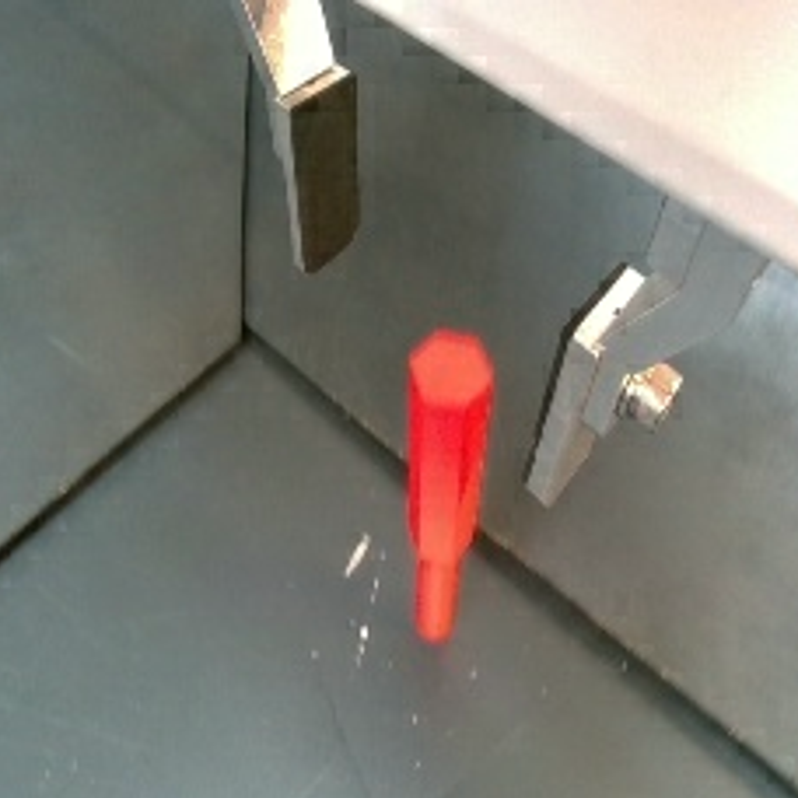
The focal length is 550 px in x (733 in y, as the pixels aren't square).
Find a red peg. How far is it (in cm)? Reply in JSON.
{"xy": [449, 376], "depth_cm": 14.5}
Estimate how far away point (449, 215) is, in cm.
24.5
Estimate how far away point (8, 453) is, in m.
0.237
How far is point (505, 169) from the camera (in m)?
0.234
